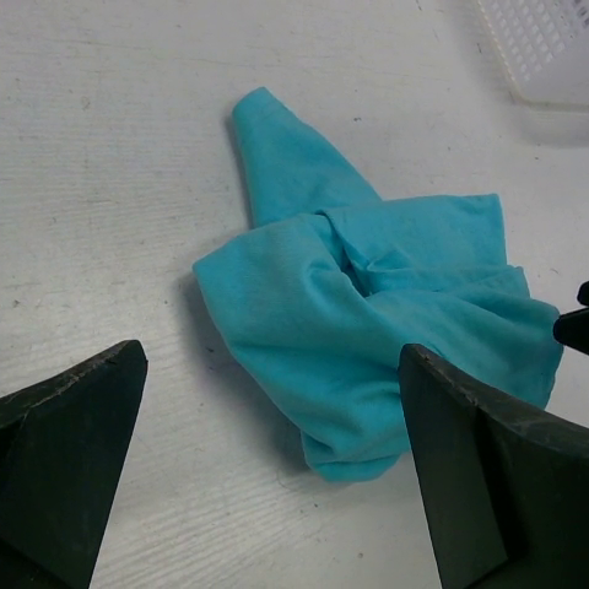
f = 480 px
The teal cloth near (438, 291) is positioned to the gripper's right.
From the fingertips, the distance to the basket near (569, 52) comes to 441 mm.
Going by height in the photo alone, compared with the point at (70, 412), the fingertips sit higher.
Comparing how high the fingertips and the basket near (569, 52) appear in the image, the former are lower.
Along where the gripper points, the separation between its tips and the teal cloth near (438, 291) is 78 mm.
